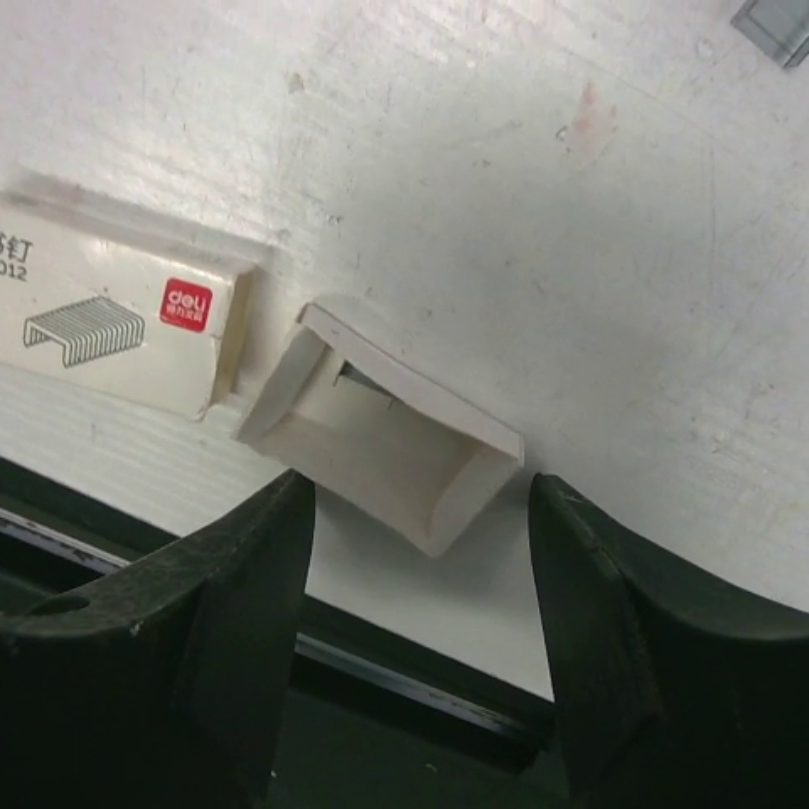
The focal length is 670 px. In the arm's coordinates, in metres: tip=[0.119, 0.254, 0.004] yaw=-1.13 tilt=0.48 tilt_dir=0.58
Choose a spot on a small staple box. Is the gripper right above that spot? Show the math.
Small staple box: at (112, 307)
Going straight down, the gripper lands at: (420, 485)
Error right in the image ~ -0.056 m
Error up in the image ~ 0.044 m
Image right, in the arm's axes = (cos(yaw), sin(yaw)) = (cos(-1.13), sin(-1.13)) = (0.427, -0.904)
Image up, in the arm's axes = (-sin(yaw), cos(yaw)) = (0.904, 0.427)
Move = error right * image right + error up * image up = -0.056 * (0.427, -0.904) + 0.044 * (0.904, 0.427) = (0.016, 0.069) m
New position = tip + move = (0.119, 0.254) + (0.016, 0.069) = (0.135, 0.323) m
Length of the move = sqrt(0.016**2 + 0.069**2) = 0.071 m
Lined up (within 0.02 m)? 0.071 >= 0.02, so no
